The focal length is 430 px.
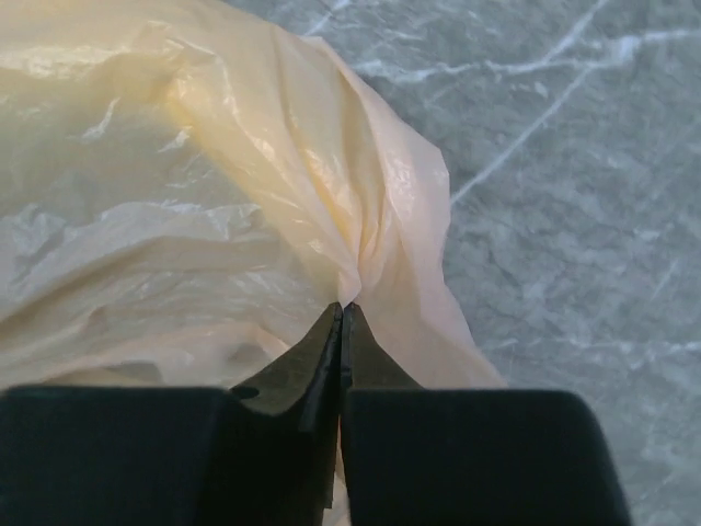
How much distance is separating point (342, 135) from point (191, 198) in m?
0.074

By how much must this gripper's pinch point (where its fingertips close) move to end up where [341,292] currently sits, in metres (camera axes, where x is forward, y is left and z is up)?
(0.026, 0.002, 0.006)

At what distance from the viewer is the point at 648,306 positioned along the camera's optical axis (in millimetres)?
250

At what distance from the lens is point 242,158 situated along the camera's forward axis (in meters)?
0.186

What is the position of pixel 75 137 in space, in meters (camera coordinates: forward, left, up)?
(0.182, 0.121, 0.053)

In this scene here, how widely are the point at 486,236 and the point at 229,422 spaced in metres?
0.207

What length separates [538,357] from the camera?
9.44 inches

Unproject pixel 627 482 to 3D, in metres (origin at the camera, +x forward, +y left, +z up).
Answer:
(0.262, -0.165, -0.136)

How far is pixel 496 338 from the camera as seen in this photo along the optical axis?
0.233 meters

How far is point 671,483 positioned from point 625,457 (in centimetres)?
4.1

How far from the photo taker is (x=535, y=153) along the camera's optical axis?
0.742 feet

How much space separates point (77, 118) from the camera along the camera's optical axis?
18.0 cm

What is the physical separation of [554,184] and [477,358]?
0.335 feet

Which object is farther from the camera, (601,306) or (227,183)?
(601,306)

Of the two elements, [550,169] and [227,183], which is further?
[550,169]

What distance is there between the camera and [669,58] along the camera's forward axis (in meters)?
0.236

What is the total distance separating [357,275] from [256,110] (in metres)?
0.081

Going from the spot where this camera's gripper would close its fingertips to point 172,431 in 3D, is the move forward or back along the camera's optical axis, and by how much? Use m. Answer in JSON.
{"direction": "back", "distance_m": 0.117}

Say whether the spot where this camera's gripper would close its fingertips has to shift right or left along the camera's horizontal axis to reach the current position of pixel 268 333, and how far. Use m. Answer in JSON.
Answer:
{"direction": "left", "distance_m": 0.038}

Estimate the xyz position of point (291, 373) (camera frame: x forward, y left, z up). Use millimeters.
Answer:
(86, 14, -22)

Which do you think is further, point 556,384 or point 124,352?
point 556,384

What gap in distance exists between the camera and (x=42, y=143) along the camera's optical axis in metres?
0.179

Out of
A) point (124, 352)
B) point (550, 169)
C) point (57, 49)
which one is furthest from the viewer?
point (550, 169)

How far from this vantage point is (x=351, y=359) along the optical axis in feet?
0.308

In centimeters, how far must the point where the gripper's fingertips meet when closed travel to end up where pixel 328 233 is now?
4.5

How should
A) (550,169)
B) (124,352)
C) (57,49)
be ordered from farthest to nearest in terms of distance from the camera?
1. (550,169)
2. (124,352)
3. (57,49)

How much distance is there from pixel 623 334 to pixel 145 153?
0.891ft
